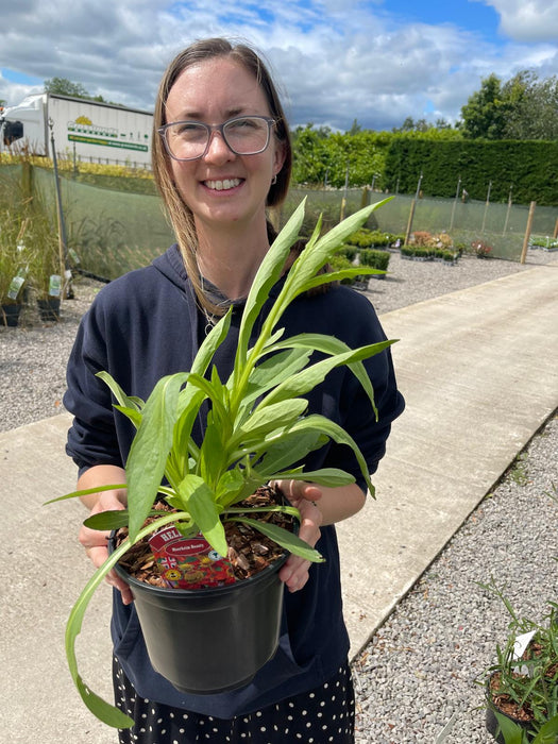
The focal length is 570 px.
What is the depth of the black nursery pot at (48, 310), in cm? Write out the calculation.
Opposite edges: (48, 296), (48, 321)
Actual span ≈ 28.8 cm
Apparent span = 321 - 296 = 25 px
Distance = focal length · actual span / apparent span = 570 · 28.8 / 25 = 656.6 cm
